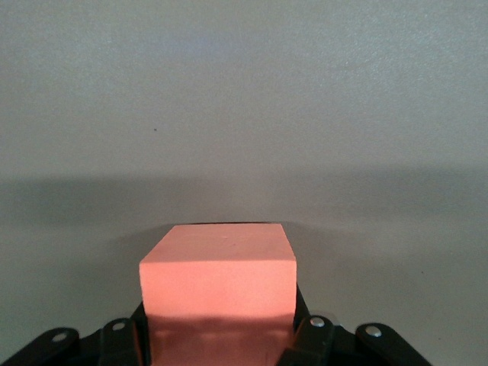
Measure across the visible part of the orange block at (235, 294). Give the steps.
True size ≈ 6.1 cm
Opposite edges: (142, 294), (295, 294)
Apparent size = 295 − 142 = 153 px
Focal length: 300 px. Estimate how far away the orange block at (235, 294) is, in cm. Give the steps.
Distance = focal length × true size / apparent size = 300 × 6.1 / 153 = 12.0 cm
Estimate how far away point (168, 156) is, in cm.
17.3
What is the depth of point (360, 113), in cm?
17.0
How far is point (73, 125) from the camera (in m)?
0.171
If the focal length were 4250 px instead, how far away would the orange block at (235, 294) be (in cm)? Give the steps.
Distance = focal length × true size / apparent size = 4250 × 6.1 / 153 = 169.4 cm
